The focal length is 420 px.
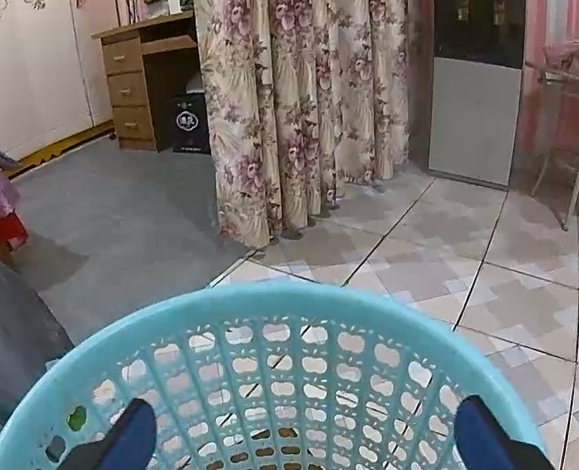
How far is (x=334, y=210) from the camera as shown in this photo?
57.14 inches

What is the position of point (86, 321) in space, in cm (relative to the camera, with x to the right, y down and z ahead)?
(-54.6, 21.7, 102.7)

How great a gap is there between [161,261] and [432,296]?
78.9cm

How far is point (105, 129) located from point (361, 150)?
218.7 centimetres

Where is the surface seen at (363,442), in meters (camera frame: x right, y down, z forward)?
(0.052, 0.143, 0.266)

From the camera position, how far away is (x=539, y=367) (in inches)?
30.12

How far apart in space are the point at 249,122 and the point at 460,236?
73.4 cm

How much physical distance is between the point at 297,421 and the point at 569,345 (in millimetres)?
837

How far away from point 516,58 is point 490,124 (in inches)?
11.34

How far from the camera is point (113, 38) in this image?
80.43 inches

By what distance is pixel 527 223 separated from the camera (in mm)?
1308

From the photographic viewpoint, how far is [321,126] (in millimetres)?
1221

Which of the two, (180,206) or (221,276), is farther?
(180,206)

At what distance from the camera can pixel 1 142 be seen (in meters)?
2.193

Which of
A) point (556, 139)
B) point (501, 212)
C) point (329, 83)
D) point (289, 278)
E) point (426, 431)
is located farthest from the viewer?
point (556, 139)

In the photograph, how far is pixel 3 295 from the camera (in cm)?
37.1

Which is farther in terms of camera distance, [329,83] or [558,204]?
[558,204]

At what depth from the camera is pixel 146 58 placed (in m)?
2.011

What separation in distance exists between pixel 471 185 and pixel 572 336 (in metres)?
0.891

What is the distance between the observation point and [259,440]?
11.52 inches

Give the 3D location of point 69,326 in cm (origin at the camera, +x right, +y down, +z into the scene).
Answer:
(-59.1, 23.0, 101.1)

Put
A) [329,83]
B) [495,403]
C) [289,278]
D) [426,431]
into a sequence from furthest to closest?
[329,83] → [289,278] → [426,431] → [495,403]

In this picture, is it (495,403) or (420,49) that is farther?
(420,49)
